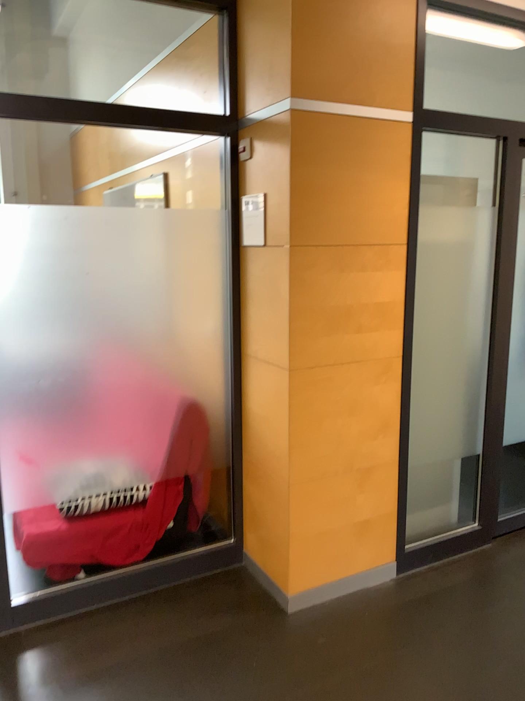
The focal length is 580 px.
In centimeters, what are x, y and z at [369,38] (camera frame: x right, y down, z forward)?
(43, -120, 230)

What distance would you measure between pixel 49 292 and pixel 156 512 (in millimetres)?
1154

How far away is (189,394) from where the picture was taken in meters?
2.72

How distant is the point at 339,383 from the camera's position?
2.49m

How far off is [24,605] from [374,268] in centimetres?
206

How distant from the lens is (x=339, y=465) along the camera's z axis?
8.40 ft

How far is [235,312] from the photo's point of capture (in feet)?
9.03

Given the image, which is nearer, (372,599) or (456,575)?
(372,599)

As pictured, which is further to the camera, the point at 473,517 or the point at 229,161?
the point at 473,517

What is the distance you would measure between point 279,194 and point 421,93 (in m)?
0.82

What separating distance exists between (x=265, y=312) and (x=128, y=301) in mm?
592

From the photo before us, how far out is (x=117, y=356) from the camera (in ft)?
8.26

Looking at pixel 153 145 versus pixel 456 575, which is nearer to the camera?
pixel 456 575

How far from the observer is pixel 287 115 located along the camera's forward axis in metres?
2.20

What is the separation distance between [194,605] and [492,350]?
1.85 meters

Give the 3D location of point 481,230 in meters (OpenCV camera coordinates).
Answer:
(1.05, -0.54, 2.78)

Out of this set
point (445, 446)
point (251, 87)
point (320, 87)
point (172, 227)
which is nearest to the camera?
point (320, 87)

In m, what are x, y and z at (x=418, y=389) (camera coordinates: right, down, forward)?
(0.79, 0.23, 2.91)

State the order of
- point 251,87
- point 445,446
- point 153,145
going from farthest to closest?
point 153,145, point 445,446, point 251,87

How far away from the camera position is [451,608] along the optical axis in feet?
8.38

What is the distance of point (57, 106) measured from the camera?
7.34 ft

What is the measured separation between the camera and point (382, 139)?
94.9 inches

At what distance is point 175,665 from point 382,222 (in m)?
1.96
